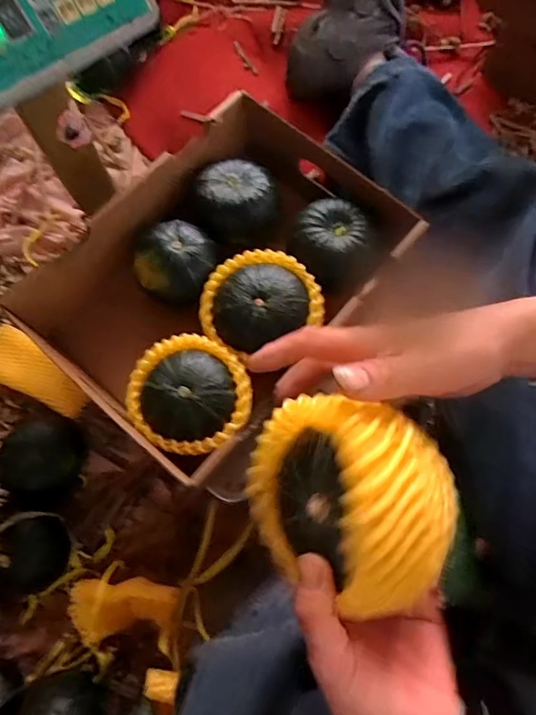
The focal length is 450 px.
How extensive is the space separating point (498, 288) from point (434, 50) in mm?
556

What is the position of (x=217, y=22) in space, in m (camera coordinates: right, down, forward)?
(-0.082, -0.548, 0.742)

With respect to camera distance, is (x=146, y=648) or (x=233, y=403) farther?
(x=146, y=648)

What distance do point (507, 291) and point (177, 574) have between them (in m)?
0.45

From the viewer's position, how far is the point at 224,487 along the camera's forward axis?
1.503 feet

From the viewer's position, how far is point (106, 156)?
68.4 centimetres

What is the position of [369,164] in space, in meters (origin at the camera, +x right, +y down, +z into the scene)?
(0.128, -0.243, 0.568)

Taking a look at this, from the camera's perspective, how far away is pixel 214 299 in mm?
456

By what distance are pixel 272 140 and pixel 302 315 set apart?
0.22 meters

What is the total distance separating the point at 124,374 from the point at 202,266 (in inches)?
5.78

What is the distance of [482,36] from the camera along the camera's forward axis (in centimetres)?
74.9

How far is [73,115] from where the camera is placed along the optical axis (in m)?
0.50

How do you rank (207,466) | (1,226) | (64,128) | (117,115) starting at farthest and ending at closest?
(117,115), (1,226), (64,128), (207,466)

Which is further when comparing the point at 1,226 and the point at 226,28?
the point at 226,28

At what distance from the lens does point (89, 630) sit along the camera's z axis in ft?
1.55

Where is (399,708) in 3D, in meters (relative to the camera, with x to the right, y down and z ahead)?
(0.067, 0.178, 0.226)

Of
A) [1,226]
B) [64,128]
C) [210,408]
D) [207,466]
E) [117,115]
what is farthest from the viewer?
[117,115]

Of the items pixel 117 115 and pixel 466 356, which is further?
pixel 117 115

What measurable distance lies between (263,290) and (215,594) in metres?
0.33

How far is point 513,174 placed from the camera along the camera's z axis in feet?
1.43

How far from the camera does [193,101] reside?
0.70 metres

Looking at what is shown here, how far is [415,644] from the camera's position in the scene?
252mm

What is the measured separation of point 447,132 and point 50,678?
2.528ft
